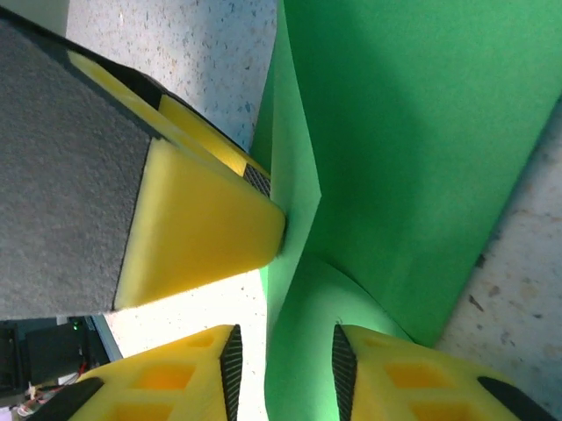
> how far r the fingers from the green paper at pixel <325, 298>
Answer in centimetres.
It measures 2 cm.
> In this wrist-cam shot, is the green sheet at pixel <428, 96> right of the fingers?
Yes.
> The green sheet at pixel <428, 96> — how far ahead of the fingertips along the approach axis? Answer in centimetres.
2 cm ahead.
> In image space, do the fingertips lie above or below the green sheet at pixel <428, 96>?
In the picture, the fingertips are below the green sheet at pixel <428, 96>.
